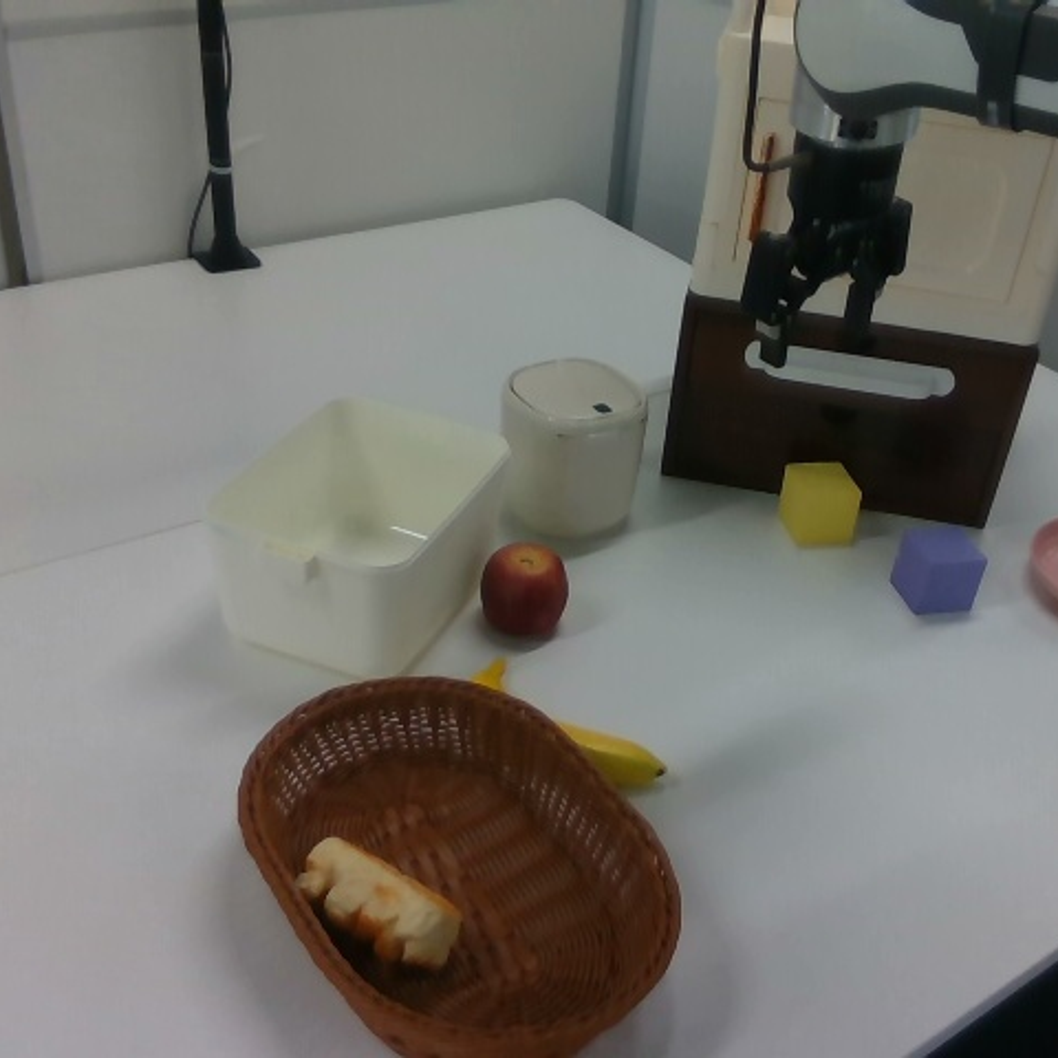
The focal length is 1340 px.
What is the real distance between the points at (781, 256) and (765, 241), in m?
0.017
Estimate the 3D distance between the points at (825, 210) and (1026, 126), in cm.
24.1
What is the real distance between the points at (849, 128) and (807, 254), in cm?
9.6
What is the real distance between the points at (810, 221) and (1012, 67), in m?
0.262
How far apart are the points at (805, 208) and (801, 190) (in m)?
0.012
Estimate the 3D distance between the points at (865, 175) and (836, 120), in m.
0.045
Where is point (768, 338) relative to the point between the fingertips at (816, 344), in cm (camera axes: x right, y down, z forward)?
-4.2, 0.1, -4.4
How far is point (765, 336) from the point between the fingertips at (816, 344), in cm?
6.1
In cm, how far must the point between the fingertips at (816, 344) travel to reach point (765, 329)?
6.3
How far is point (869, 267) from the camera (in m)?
0.986
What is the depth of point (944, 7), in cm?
69.5
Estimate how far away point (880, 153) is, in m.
0.911
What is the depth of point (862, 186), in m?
0.908
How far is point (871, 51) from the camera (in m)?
0.726
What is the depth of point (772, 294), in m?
0.937
